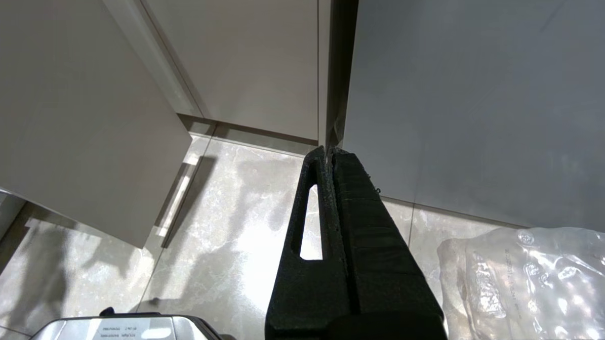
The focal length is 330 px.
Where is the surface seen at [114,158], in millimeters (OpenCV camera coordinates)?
(-353, -23, 617)

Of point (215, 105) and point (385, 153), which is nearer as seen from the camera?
point (385, 153)

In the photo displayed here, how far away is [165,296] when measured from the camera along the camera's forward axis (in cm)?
80.6

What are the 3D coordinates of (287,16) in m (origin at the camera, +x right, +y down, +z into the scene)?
(-0.023, -0.248, 0.529)

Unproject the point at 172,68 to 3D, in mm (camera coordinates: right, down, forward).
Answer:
(-287, -226, 726)

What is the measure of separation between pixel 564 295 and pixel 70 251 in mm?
1178

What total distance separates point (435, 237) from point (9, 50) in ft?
3.047

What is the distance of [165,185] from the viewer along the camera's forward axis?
796 millimetres

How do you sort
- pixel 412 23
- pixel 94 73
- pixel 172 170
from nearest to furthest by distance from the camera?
1. pixel 412 23
2. pixel 94 73
3. pixel 172 170

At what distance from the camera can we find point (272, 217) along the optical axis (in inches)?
34.62

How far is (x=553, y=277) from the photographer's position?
70.1 cm

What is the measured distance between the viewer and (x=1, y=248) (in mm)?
851

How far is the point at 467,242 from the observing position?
85.4 centimetres

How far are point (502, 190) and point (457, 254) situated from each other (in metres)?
0.259

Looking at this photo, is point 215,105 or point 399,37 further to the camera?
point 215,105

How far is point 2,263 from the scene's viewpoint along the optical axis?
0.853 meters

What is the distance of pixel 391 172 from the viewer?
2.418ft

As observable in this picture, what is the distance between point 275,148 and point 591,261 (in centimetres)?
78.5

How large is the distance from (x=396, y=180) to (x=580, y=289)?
1.416 feet

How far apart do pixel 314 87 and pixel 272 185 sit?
13.36 inches

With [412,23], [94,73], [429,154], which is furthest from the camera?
[429,154]

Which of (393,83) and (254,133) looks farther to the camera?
(254,133)

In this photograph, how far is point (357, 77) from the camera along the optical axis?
1.638 feet
